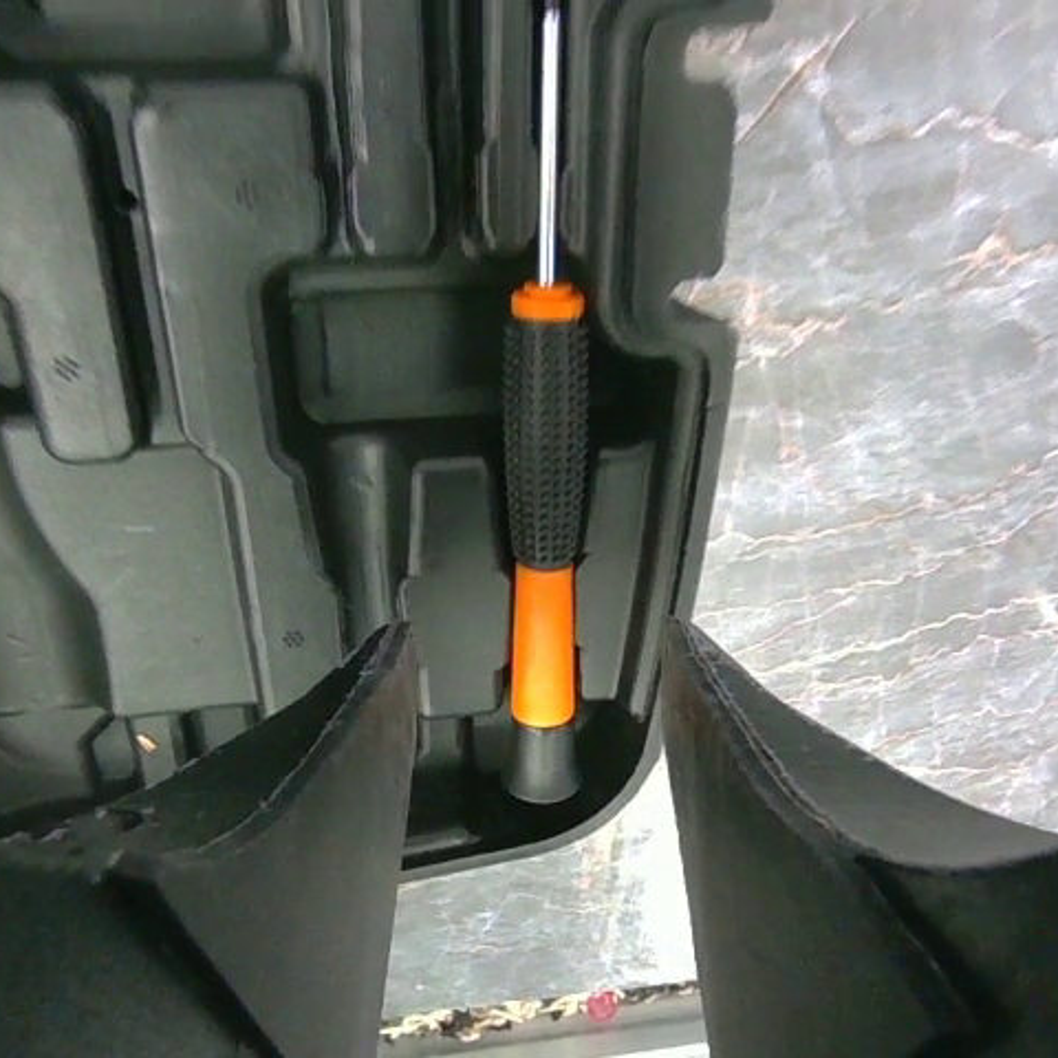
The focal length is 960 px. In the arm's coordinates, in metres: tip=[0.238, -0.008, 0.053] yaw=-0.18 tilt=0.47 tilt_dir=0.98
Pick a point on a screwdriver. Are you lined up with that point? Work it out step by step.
Screwdriver: pixel (543, 358)
Spot straight below the gripper: (523, 590)
Error right in the picture ≈ 0.003 m
Error up in the picture ≈ 0.040 m
Picture right, in the arm's axes = (cos(yaw), sin(yaw)) = (cos(-0.18), sin(-0.18)) = (0.984, -0.179)
Picture up, in the arm's axes = (-sin(yaw), cos(yaw)) = (0.179, 0.984)
Move = error right · picture right + error up · picture up = 0.003 · (0.984, -0.179) + 0.040 · (0.179, 0.984) = (0.010, 0.039) m
New position = tip + move = (0.238, -0.008) + (0.010, 0.039) = (0.248, 0.031) m
Distance to move = √(0.010² + 0.039²) = 0.040 m
Lined up (within 0.02 m)? 0.040 ≥ 0.02, so no
